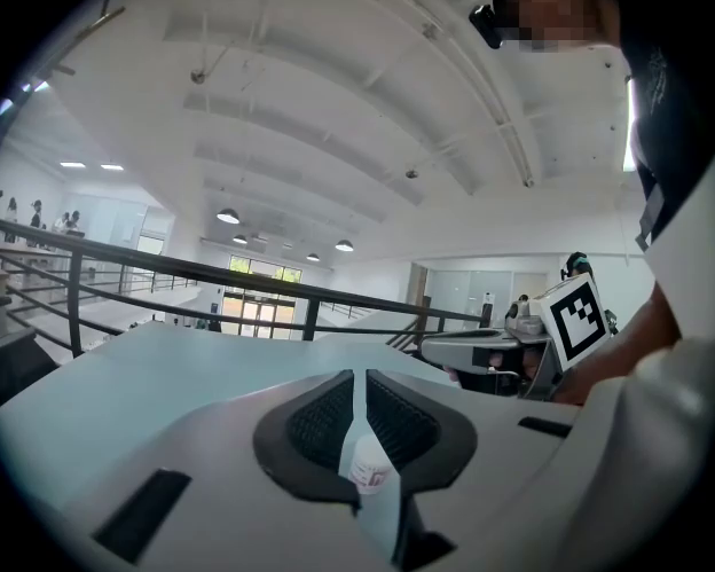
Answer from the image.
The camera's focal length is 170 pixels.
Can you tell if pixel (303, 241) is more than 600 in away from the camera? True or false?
False
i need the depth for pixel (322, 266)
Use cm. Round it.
685
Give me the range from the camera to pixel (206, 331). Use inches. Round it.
23
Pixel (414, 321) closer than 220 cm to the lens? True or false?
False
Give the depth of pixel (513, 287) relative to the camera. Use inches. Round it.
140
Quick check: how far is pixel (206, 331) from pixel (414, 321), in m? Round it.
3.89
